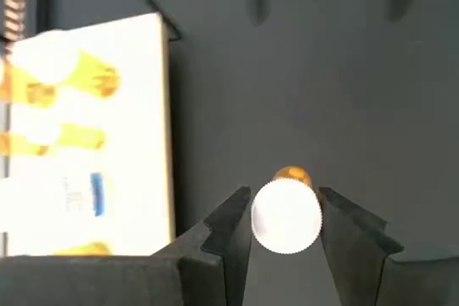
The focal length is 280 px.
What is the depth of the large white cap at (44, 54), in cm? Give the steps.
Actual span ≈ 4.8 cm
Edge pixels: (37, 34), (54, 83)
Span in pixels = √((54 - 37)² + (83 - 34)²) = 52 px
Distance from the camera = focal length × actual span / span in pixels = 280 × 4.8 / 52 = 25.8 cm
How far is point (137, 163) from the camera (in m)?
0.289
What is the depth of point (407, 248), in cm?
6.1
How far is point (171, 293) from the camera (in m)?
0.037
